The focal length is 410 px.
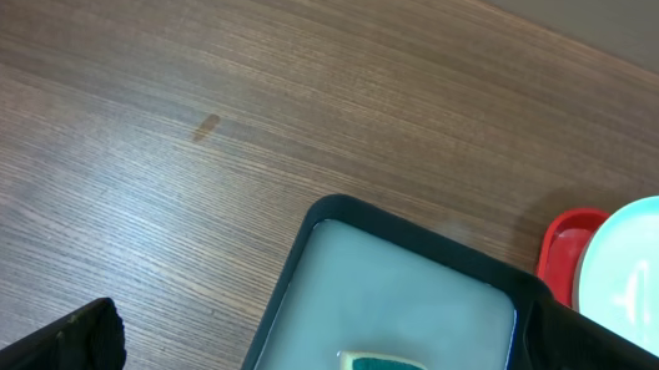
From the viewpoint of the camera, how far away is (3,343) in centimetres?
25.9

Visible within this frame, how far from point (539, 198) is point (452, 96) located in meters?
0.120

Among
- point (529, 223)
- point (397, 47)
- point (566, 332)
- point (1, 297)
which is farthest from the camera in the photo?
point (397, 47)

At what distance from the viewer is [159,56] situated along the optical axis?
34.9cm

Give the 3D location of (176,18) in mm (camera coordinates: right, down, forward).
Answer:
(-140, -153, 365)

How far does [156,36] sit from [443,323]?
1.114 ft

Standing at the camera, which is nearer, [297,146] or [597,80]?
[297,146]

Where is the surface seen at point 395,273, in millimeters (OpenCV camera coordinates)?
(50, 67, 310)

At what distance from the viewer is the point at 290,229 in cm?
31.4

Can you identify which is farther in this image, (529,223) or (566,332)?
(529,223)

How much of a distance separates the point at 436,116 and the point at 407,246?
0.129 meters

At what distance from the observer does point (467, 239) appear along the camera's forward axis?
33.4cm

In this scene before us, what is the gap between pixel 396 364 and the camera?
11.24 inches

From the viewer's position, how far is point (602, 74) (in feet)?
1.375

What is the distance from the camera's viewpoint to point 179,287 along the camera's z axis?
287 mm

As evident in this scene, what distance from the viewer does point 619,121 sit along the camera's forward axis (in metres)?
0.401

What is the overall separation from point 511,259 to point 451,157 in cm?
9.8
